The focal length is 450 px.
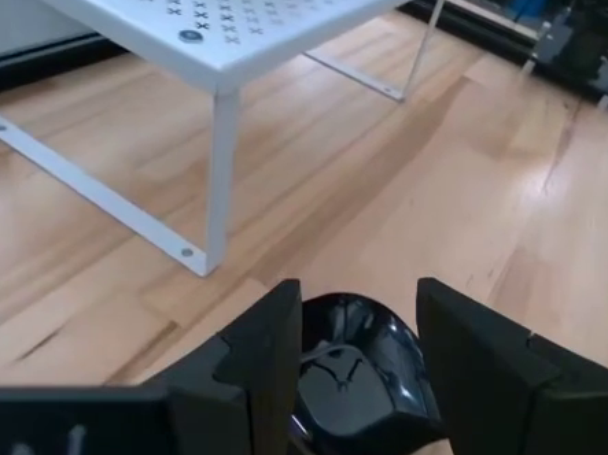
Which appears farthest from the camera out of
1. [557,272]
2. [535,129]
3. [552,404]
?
[535,129]

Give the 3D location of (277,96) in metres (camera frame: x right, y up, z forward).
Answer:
(-0.025, 0.127, 0.430)

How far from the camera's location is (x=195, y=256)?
27.5 centimetres

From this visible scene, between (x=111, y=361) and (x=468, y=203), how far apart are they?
11.48 inches

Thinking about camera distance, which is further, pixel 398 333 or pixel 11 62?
pixel 11 62

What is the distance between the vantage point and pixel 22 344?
8.72 inches

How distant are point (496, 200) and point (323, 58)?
0.838 feet

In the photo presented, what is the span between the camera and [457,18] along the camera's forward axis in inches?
25.80

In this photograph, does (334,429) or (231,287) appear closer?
(334,429)

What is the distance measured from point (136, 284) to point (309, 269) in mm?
104

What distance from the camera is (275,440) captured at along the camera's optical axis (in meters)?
0.07

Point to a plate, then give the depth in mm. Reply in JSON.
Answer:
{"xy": [352, 372], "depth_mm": 227}

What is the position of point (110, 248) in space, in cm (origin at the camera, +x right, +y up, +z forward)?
(-11.6, -1.3, 27.0)

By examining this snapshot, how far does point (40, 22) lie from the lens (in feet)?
1.28

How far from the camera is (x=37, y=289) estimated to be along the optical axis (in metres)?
0.24

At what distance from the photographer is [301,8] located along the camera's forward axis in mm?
225

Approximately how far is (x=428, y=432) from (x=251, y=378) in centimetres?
17.9

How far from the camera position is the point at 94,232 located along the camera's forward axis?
27.7 cm
